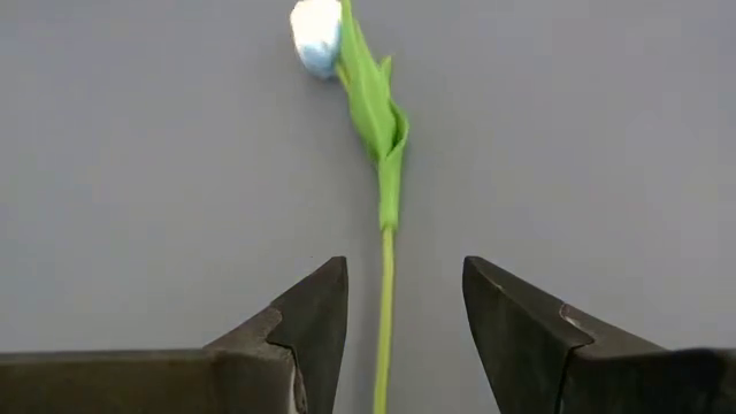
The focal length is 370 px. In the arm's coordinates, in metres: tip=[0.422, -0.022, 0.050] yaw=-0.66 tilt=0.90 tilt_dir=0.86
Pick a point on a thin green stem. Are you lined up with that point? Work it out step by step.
Thin green stem: at (386, 285)
Spot straight below the gripper: (392, 315)
Error right in the image ~ -0.001 m
Error up in the image ~ 0.012 m
Image right, in the arm's axes = (cos(yaw), sin(yaw)) = (cos(-0.66), sin(-0.66)) = (0.790, -0.613)
Image up, in the arm's axes = (-sin(yaw), cos(yaw)) = (0.613, 0.790)
Move = error right * image right + error up * image up = -0.001 * (0.790, -0.613) + 0.012 * (0.613, 0.790) = (0.007, 0.010) m
New position = tip + move = (0.422, -0.022) + (0.007, 0.010) = (0.429, -0.012) m
Distance to move = sqrt(0.007**2 + 0.010**2) = 0.012 m
Lined up (within 0.02 m)? 0.012 < 0.02, so yes
